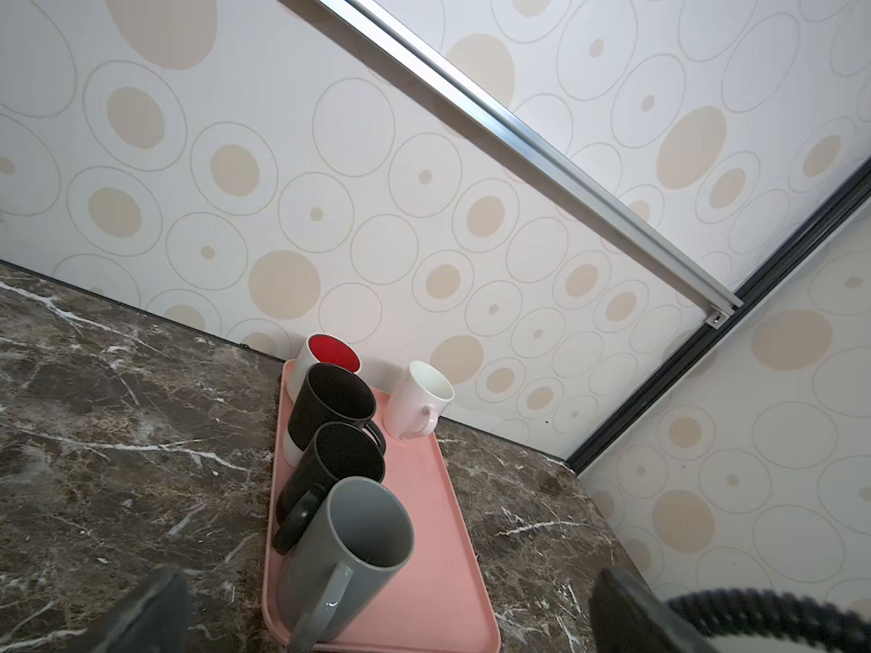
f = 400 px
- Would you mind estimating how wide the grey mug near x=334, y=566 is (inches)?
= 2.8
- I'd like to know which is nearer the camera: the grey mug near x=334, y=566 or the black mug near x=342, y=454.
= grey mug
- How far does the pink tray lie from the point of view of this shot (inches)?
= 16.6
